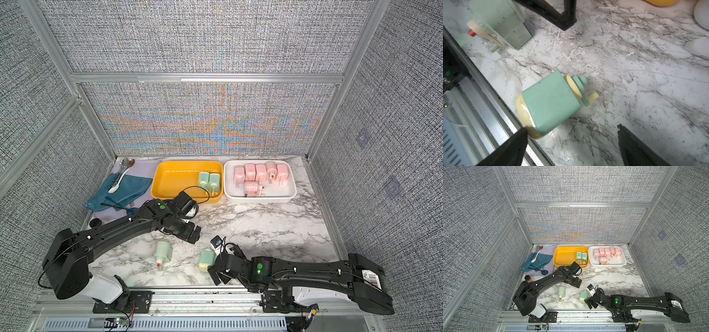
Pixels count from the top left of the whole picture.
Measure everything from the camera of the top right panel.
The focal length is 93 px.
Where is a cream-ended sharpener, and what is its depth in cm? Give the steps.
Position in the image: (549, 103)
Edges: (540, 80), (566, 119)
Span in the image = √((566 − 540)² + (119 − 80)²) = 47 px
True span ≈ 4.9 cm
Distance = focal length × true span / span in the image = 93 × 4.9 / 47 = 9.7 cm
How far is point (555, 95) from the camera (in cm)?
10.0
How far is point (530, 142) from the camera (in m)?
0.17
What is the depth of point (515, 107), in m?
0.19
